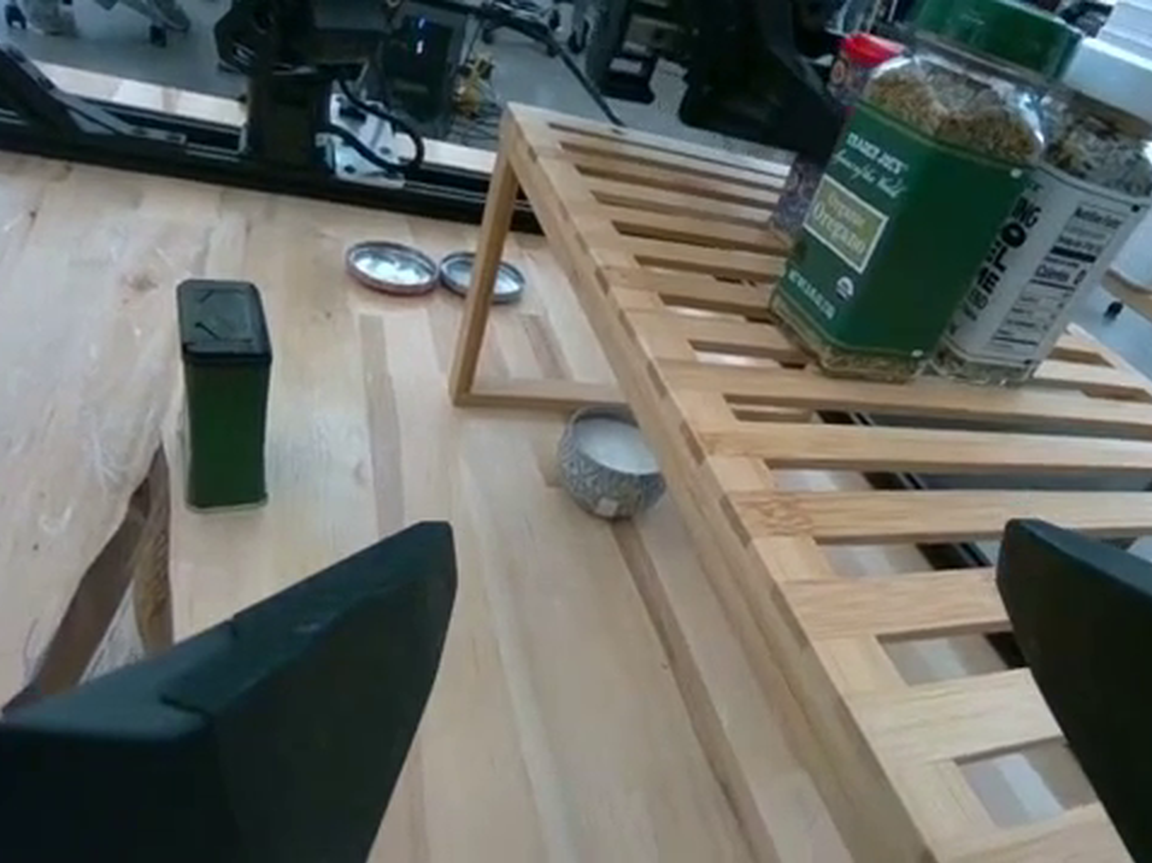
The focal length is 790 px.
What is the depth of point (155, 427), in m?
0.366
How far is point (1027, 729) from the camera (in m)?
0.148
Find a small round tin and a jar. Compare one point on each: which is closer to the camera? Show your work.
Small round tin: at (394, 266), depth ≈ 54.3 cm
Jar: at (938, 148), depth ≈ 20.4 cm
Compare the depths: 20.4 < 54.3
Closer to the camera: jar
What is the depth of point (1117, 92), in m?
0.220
